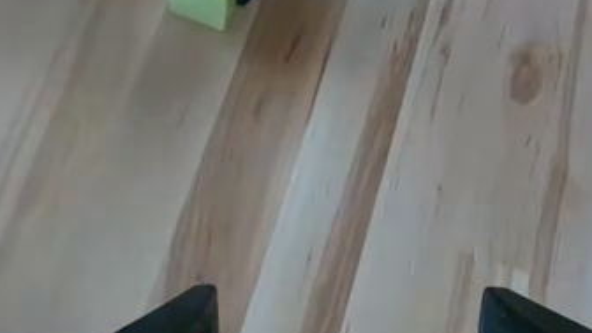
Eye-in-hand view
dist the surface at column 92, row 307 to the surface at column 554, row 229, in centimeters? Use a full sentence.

A straight line from the surface at column 92, row 307 to the surface at column 554, row 229 would be 23.0 cm long.

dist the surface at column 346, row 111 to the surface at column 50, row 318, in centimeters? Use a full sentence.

A straight line from the surface at column 346, row 111 to the surface at column 50, row 318 would be 16.9 cm long.

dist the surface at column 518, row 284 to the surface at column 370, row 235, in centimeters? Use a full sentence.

A straight line from the surface at column 518, row 284 to the surface at column 370, row 235 would be 8.0 cm long.

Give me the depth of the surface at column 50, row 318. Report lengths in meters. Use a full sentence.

The estimated depth of the surface at column 50, row 318 from the camera is 0.240 m.

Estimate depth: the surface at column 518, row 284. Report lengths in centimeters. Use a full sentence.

Looking through the camera, the surface at column 518, row 284 is about 27.9 cm away.

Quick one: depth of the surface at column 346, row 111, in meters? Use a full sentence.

The estimated depth of the surface at column 346, row 111 from the camera is 0.295 m.

